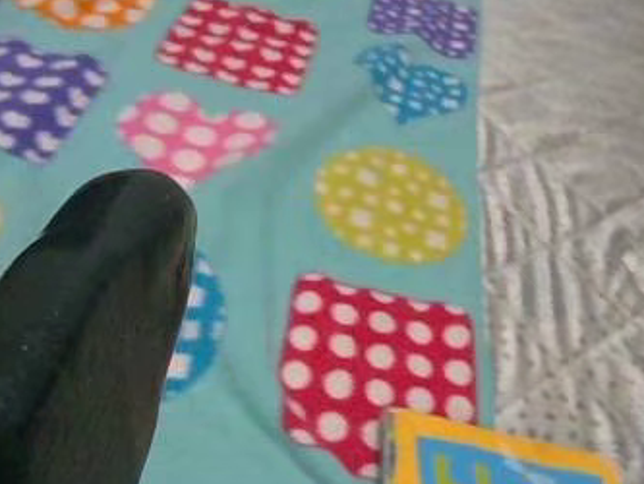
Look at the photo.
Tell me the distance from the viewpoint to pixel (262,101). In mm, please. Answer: The depth is 700 millimeters.
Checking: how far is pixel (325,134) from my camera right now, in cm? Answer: It's roughly 69.0 centimeters from the lens.
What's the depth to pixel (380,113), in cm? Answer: Close to 73.7 centimeters.
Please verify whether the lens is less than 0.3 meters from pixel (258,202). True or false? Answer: False
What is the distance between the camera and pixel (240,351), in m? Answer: Approximately 0.510 meters.
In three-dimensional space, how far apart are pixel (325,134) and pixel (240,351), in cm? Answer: Just about 24.8 centimeters.
